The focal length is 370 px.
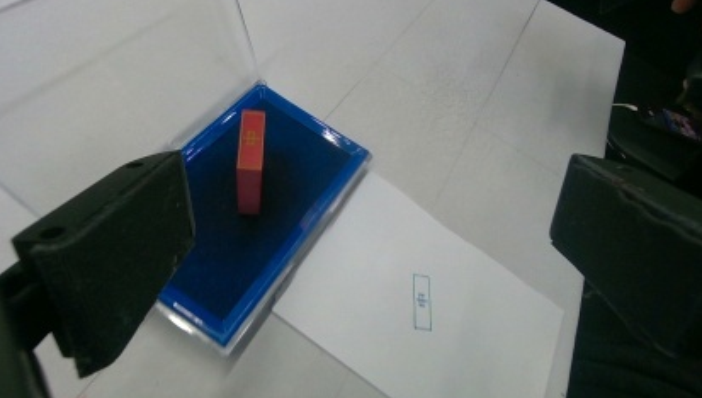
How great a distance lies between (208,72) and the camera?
22.3 cm

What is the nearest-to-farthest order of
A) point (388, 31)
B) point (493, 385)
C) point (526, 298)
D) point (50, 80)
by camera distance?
point (50, 80) → point (493, 385) → point (526, 298) → point (388, 31)

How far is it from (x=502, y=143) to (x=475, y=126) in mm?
25

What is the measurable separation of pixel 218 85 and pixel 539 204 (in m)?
0.23

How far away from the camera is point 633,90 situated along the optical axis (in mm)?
808

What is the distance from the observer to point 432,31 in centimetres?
33.8

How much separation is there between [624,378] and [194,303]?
0.23 metres

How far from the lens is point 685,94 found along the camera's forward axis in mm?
226

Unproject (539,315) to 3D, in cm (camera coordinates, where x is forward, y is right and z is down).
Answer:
(21.8, 11.2, 6.9)

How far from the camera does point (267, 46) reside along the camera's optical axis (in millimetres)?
274

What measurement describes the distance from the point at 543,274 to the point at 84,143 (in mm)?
270

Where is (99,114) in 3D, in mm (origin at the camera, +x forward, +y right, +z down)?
(182, -126, -42)

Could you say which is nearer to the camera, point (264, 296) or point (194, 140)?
point (264, 296)

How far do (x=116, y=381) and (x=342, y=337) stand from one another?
0.10 metres

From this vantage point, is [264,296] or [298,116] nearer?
[264,296]

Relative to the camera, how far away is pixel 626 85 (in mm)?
811

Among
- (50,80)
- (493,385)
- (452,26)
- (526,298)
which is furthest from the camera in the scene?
(452,26)

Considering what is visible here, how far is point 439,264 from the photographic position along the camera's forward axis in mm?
218

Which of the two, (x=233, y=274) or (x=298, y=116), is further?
(x=298, y=116)

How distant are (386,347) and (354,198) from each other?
8.6cm

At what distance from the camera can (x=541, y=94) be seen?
33.1 cm

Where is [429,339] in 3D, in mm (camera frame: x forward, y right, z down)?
(194, 41, 74)

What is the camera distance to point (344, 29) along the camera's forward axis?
1.006ft
